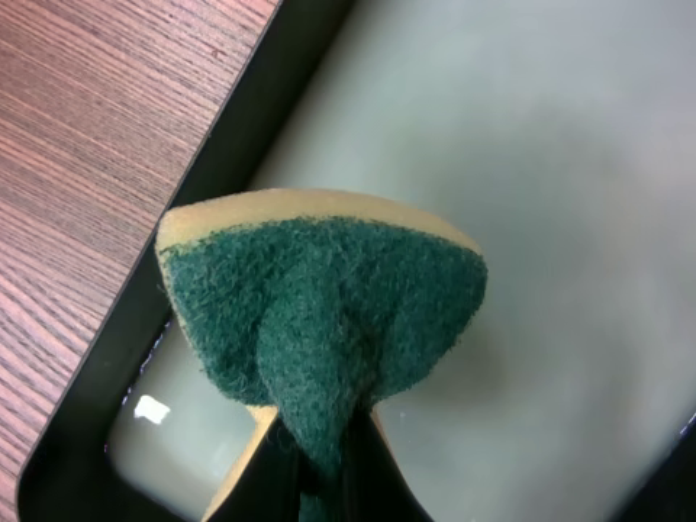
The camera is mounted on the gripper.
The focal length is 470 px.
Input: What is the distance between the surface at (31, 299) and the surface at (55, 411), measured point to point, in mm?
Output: ~62 millimetres
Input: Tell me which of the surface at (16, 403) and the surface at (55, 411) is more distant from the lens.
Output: The surface at (16, 403)
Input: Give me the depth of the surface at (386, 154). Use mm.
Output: ~159 millimetres
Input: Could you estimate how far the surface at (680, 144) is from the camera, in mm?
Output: ~156 millimetres
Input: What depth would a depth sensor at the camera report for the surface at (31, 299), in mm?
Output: ~171 millimetres
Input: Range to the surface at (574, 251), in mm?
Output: ~161 millimetres
